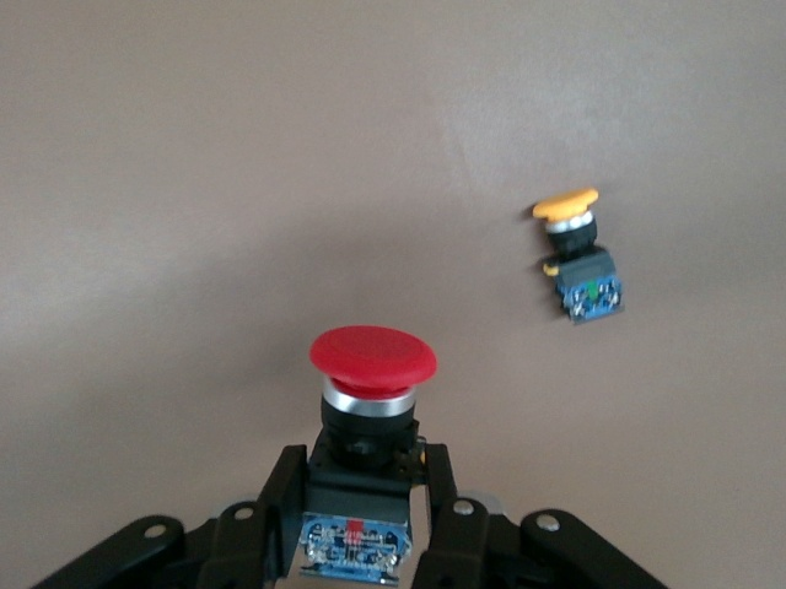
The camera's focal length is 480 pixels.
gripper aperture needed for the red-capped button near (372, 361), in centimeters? Approx. 3.7 centimeters
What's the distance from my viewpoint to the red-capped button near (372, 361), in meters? Approx. 0.139 meters
